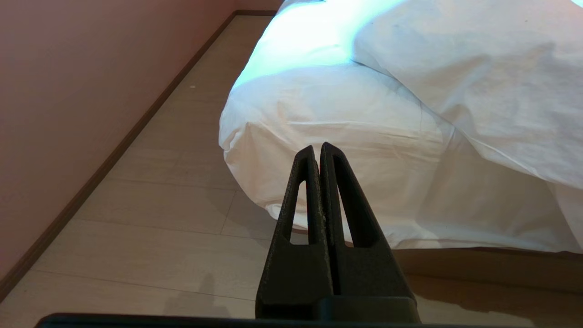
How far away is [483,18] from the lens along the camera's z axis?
1.418ft

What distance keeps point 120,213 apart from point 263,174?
70.8cm

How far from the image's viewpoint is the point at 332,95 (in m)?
0.538

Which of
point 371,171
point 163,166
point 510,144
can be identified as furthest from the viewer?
point 163,166

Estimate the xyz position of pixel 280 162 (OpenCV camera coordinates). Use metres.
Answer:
(-0.023, -0.009, 0.572)

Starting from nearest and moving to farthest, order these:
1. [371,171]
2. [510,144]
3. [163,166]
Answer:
[510,144] → [371,171] → [163,166]

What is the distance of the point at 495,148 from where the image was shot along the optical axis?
0.412 metres

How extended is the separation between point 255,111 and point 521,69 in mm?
401

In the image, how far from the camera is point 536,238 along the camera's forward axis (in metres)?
0.579

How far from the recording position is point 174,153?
122.9 centimetres

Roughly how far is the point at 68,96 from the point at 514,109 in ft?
3.931

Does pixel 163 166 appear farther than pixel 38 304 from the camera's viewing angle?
Yes

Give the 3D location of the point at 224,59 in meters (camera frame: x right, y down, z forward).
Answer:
(-0.393, -0.621, 1.704)

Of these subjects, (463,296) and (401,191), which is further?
(463,296)

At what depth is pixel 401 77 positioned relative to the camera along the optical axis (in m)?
0.501

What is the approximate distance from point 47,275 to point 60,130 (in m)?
0.460

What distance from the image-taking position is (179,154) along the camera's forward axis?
1.224 meters

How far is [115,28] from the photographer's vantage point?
3.746 ft

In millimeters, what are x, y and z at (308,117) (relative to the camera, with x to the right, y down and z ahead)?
(27, -89, 531)

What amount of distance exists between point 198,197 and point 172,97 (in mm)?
665

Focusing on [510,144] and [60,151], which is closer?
[510,144]

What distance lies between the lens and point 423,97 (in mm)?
490

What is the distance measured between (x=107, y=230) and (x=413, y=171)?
97.9 centimetres
